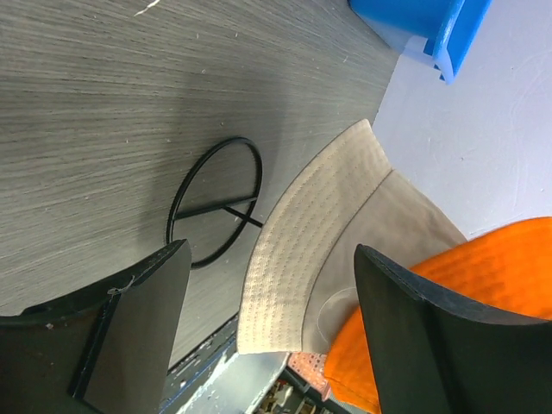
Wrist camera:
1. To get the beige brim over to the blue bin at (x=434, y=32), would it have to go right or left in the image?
right
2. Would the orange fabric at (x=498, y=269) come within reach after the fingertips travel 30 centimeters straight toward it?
yes
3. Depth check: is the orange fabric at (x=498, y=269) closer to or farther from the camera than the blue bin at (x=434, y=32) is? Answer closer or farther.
closer
